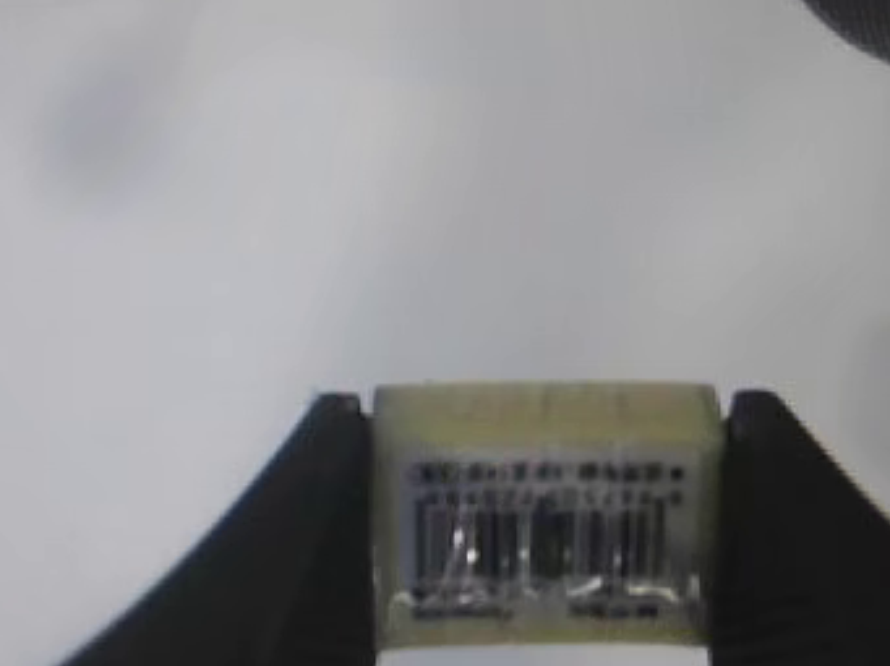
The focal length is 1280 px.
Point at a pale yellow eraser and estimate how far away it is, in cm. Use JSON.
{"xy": [546, 510], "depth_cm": 11.0}
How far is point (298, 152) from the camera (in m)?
0.231
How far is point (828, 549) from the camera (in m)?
0.088
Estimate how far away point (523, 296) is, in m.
0.237
